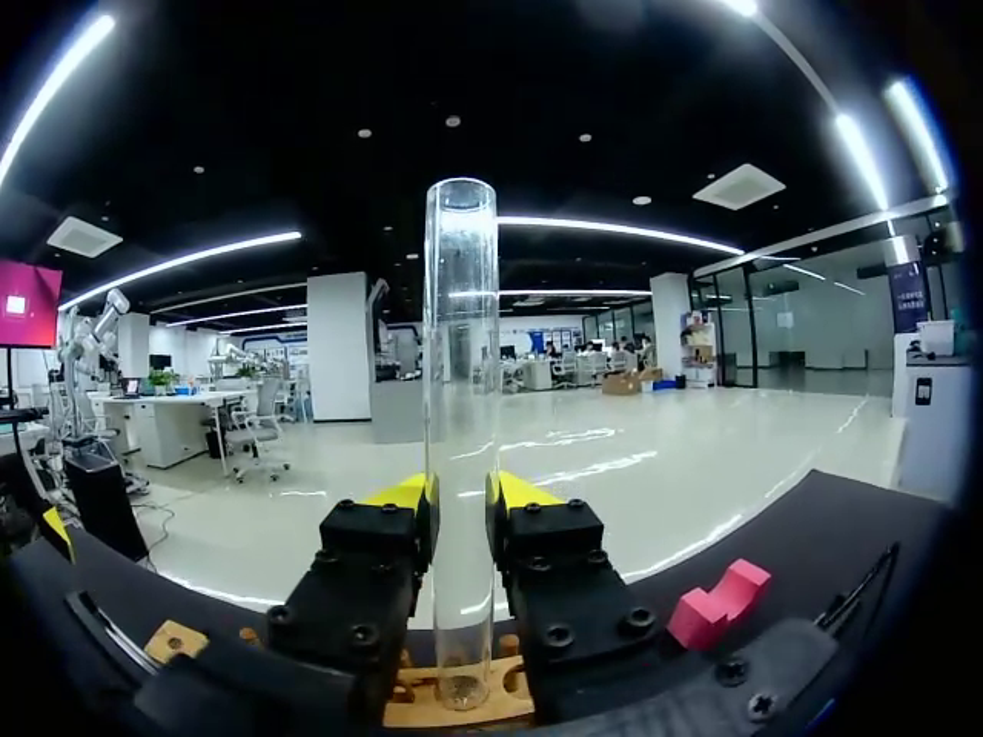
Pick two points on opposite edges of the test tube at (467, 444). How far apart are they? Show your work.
Physical span ≈ 2.3 cm
Opposite edges: (426, 444), (496, 444)
Apparent span = 496 - 426 = 70 px
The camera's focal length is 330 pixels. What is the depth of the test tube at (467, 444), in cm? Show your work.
Depth = focal length × physical span / apparent span = 330 × 2.3 / 70 = 10.8 cm
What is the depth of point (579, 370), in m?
5.89
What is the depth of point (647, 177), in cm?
299.1
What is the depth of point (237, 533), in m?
1.36
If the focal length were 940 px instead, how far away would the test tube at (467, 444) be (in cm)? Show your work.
Depth = focal length × physical span / apparent span = 940 × 2.3 / 70 = 30.9 cm
